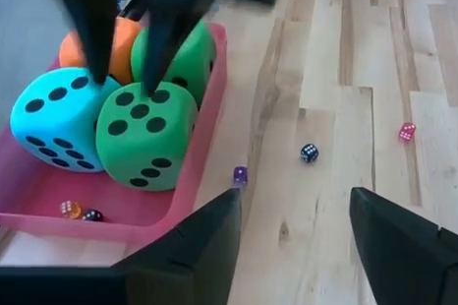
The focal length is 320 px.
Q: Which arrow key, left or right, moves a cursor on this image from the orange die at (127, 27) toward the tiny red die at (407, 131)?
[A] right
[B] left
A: [A]
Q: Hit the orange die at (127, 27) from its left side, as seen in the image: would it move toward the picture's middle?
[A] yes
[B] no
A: [A]
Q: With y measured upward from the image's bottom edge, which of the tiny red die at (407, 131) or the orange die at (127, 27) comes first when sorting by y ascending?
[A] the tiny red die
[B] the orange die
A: [A]
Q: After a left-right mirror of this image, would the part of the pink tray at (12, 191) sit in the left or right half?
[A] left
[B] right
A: [B]
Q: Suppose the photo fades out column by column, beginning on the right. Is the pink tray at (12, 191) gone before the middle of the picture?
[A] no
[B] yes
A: [A]
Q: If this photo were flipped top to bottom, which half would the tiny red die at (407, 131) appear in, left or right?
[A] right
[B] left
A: [A]
